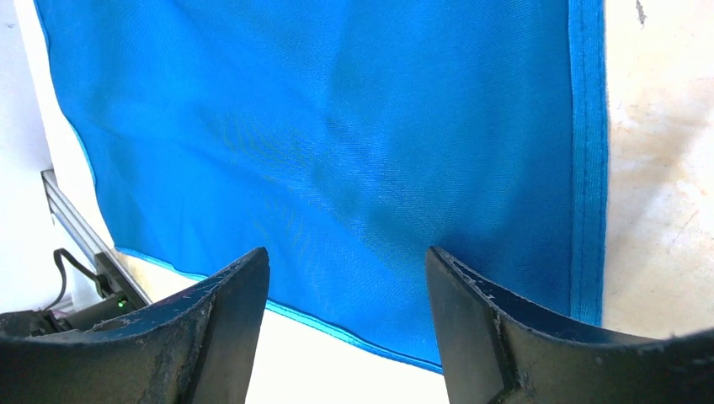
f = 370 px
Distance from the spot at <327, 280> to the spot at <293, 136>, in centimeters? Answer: It's about 8 cm.
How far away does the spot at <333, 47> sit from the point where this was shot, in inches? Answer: That's 6 in.
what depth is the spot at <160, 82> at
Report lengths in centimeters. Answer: It's about 25 cm away.
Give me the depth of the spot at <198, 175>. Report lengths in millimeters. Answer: Close to 256 mm.
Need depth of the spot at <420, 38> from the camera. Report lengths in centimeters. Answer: 13 cm or so.
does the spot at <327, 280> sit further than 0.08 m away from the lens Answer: yep
